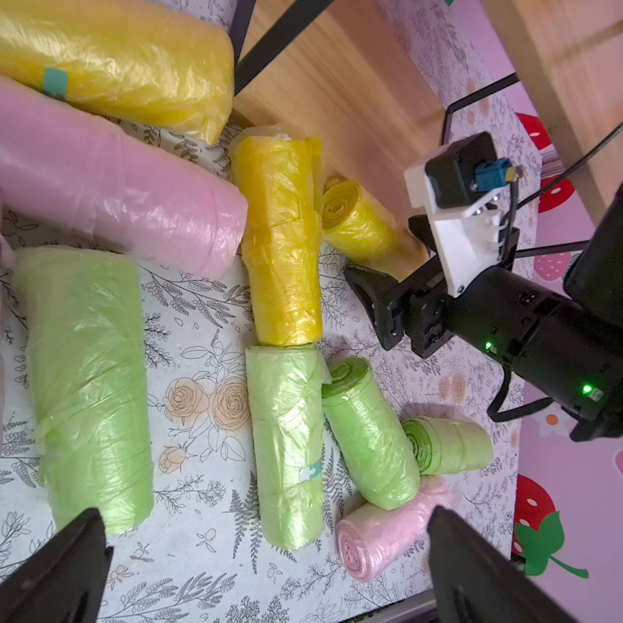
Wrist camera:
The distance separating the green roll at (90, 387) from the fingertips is 11.7 centimetres.
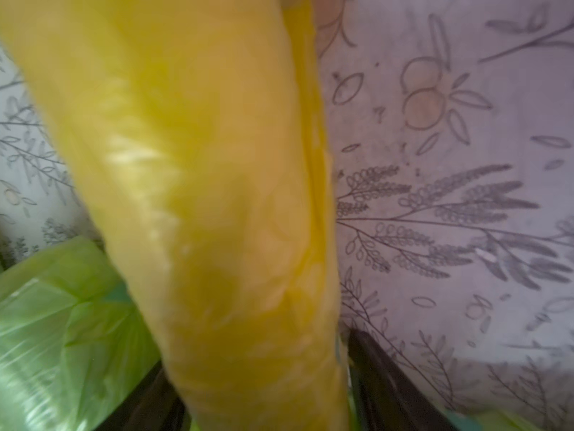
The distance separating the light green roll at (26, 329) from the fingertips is 8.6 centimetres.
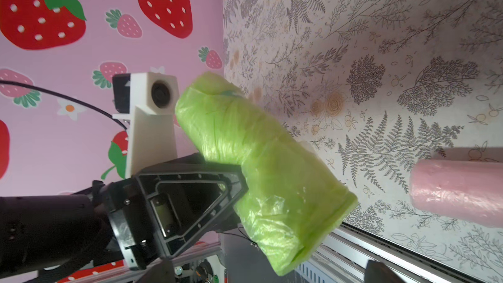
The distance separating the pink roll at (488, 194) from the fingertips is 20.1 centimetres.
